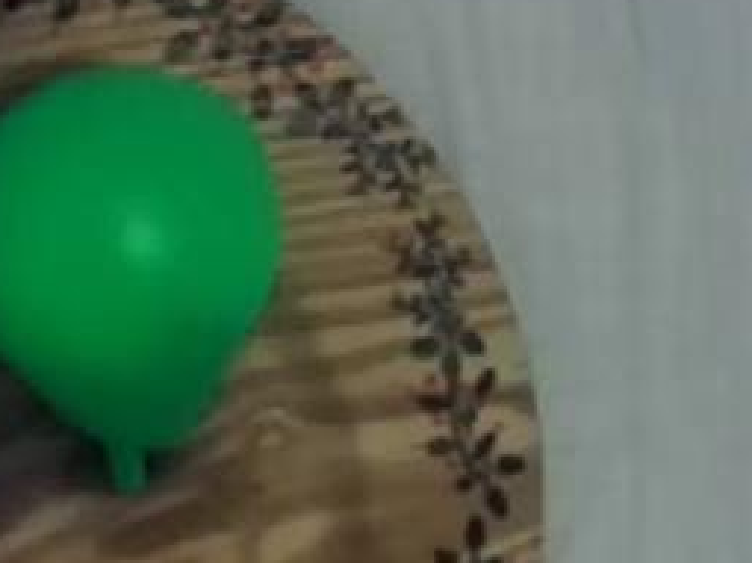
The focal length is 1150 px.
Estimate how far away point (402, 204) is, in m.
0.283
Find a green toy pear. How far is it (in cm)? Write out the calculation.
Position in the image: (116, 198)
Edge pixels: (4, 362), (252, 135)
Size in pixels = √((252 − 4)² + (362 − 135)²) = 336 px
Real size ≈ 6.7 cm
Distance from the camera = focal length × real size ÷ size in pixels = 1150 × 6.7 ÷ 336 = 22.9 cm
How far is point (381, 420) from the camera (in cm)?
29.5
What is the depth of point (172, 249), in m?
0.213
